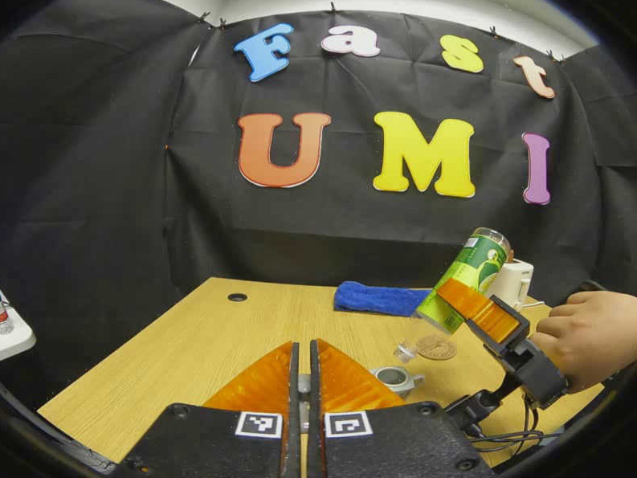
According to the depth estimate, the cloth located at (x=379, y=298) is sixty-four centimetres from the camera.
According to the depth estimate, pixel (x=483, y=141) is sixty-nine centimetres from the camera.
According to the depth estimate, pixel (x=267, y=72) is seventy-seven centimetres from the camera.
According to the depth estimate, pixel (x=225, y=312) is fifty-five centimetres from the camera.
